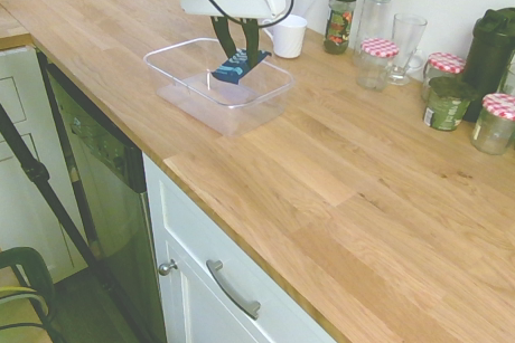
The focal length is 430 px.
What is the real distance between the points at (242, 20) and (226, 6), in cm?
3.4
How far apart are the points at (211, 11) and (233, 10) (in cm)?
5.0
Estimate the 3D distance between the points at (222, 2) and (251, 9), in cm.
5.7
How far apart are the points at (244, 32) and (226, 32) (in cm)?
4.3
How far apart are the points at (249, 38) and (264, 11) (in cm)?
7.2
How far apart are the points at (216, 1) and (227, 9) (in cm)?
2.3
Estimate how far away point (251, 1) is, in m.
0.70
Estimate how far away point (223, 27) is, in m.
0.77
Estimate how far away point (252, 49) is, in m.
0.77
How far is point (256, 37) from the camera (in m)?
0.77
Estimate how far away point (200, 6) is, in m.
0.75
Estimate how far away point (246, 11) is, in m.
0.71
